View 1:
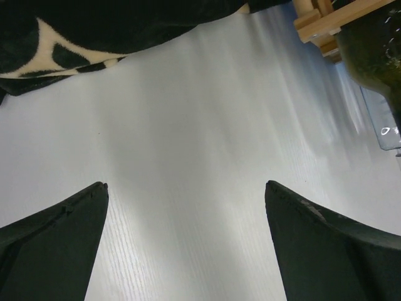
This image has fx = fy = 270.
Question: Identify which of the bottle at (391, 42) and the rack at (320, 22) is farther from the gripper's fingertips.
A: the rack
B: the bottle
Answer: B: the bottle

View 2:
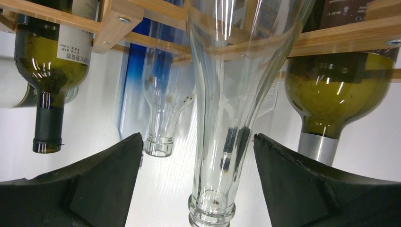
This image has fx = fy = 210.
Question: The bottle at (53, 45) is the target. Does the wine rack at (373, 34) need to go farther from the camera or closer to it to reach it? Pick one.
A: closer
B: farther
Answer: B: farther

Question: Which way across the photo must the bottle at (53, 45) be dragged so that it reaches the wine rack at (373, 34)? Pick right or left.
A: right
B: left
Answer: A: right

